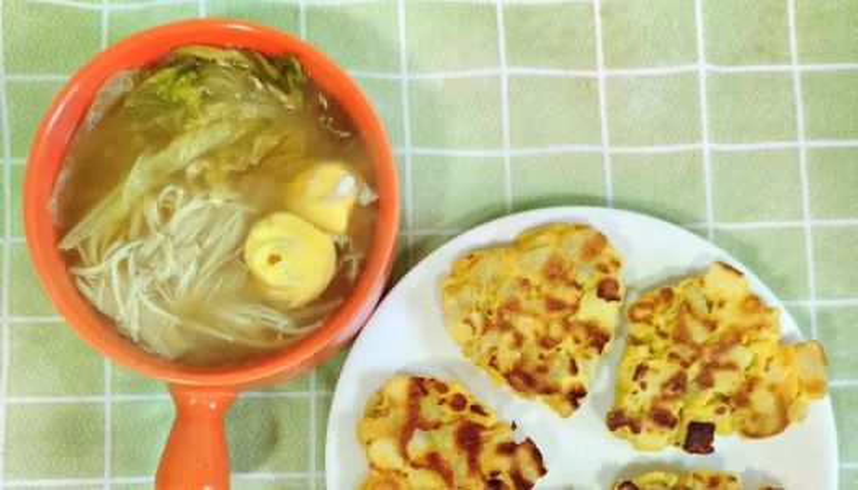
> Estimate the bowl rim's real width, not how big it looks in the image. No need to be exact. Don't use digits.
Six inches
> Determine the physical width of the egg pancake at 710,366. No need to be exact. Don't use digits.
Three inches
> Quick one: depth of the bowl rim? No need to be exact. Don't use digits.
Twenty-six inches
